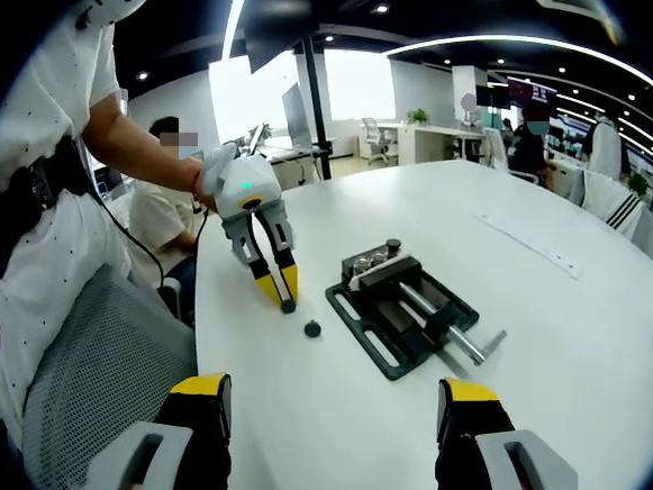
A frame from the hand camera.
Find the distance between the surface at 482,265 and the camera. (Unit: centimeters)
32.4 cm.

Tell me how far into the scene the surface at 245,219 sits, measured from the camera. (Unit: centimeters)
29.4 cm.

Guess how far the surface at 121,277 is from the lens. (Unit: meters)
0.215 m.

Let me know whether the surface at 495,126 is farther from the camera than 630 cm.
No.

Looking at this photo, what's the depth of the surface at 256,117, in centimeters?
384.2 cm.

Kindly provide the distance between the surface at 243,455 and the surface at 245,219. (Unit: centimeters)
26.8 cm.

